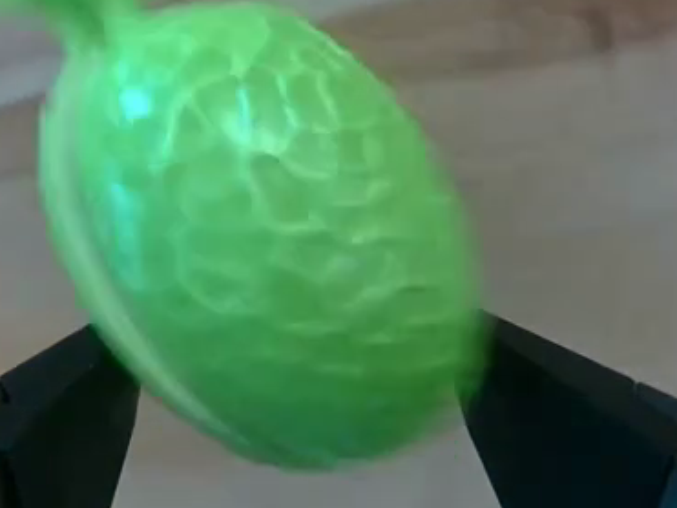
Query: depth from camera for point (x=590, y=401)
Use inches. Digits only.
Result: 3.0
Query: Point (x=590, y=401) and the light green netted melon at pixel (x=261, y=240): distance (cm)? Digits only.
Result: 4.5
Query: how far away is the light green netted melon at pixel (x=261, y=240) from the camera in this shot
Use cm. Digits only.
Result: 7.2
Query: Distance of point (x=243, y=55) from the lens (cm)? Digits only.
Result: 7.4
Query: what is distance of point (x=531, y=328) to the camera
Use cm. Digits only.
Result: 12.4
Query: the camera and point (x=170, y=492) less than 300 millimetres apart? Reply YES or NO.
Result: YES.
